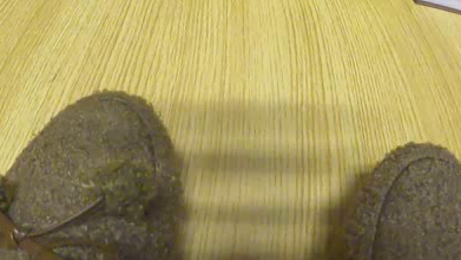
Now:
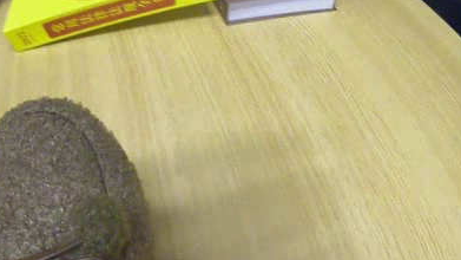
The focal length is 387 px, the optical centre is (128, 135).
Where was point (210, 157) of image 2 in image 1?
[393, 146]
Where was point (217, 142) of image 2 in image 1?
[404, 129]
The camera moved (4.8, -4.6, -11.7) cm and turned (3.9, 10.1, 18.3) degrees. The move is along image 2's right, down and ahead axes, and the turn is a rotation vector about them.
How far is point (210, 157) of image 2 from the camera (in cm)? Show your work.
Same point in image 1: (393, 146)
Lens distortion: too large to triangulate
Estimated depth ~ 33.9 cm
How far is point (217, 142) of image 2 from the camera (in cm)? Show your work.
Same point in image 1: (404, 129)
Lens distortion: too large to triangulate
Estimated depth ~ 34.7 cm
